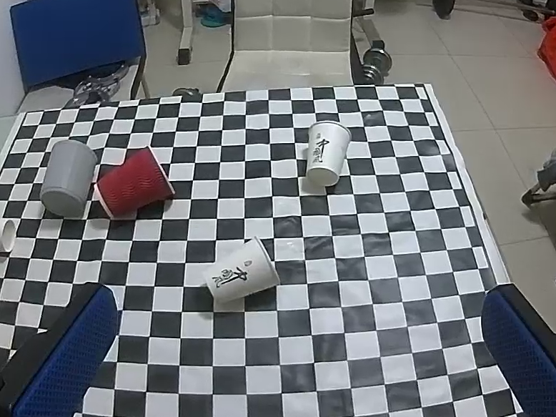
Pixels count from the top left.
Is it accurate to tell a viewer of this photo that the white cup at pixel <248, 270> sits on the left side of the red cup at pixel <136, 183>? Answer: no
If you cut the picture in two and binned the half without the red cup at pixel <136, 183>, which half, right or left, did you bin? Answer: right
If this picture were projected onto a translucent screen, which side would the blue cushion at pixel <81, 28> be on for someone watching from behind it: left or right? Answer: right
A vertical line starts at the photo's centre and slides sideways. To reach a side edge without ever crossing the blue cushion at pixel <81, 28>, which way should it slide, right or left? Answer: right
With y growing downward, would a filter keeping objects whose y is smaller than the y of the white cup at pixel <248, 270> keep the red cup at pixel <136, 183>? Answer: yes
